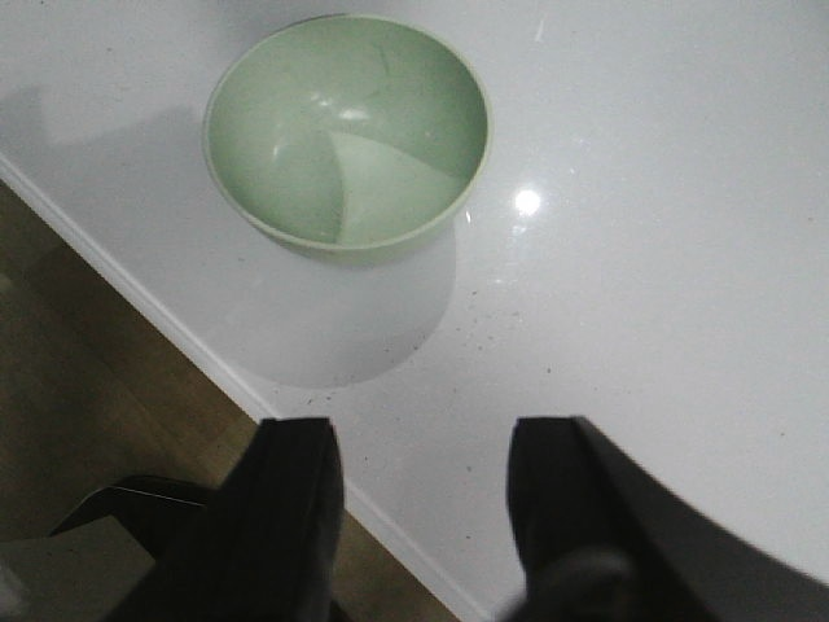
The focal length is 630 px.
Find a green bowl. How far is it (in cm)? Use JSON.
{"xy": [346, 132], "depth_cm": 34.3}
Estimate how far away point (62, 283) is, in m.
1.124
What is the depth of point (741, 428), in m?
0.291
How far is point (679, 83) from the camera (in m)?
0.376
